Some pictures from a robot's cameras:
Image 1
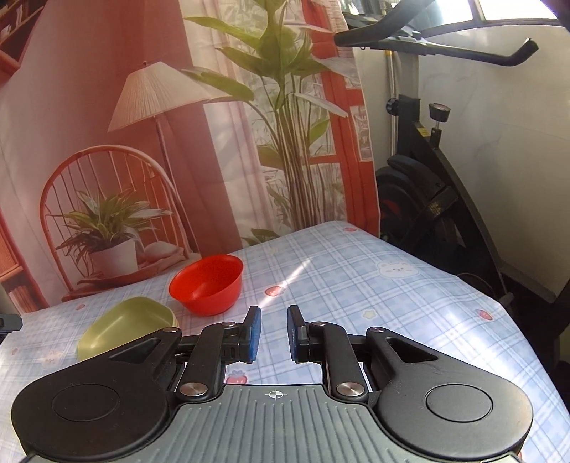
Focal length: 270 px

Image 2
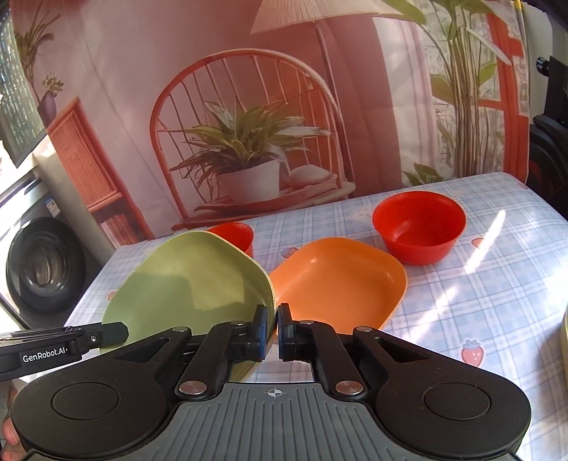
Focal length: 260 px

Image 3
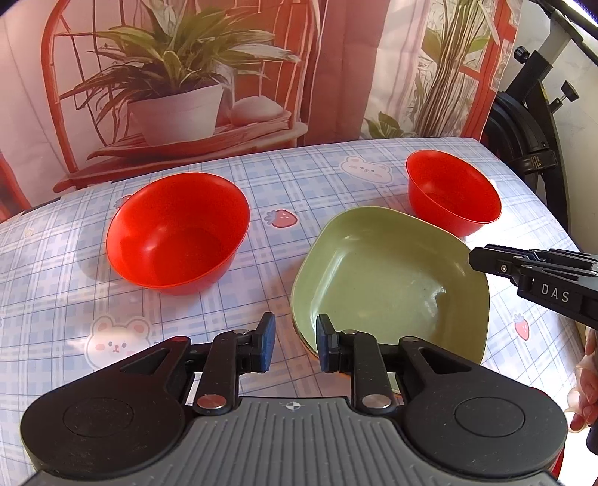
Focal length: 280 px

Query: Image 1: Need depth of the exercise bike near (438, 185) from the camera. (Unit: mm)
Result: 555 mm
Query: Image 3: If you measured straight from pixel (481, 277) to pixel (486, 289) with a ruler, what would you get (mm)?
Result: 13 mm
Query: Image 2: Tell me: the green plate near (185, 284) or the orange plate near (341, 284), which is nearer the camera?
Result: the green plate
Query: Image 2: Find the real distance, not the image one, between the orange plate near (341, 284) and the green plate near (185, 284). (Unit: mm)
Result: 176 mm
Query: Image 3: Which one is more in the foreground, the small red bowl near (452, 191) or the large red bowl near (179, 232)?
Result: the large red bowl
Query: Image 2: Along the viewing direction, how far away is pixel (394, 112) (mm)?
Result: 439 mm
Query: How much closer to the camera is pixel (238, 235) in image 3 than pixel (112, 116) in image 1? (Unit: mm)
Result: 252 mm
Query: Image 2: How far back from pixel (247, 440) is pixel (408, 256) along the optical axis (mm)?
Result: 223 mm
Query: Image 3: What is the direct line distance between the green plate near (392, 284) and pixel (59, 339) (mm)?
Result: 294 mm
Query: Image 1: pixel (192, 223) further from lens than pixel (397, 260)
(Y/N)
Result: Y
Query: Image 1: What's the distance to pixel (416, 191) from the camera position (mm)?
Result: 638 mm
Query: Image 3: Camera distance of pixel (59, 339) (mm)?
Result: 174 mm
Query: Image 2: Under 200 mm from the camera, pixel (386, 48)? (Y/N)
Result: N
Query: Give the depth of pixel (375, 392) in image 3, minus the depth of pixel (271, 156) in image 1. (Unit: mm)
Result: -532 mm
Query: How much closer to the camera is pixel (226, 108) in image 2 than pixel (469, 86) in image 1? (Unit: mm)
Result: 77 mm
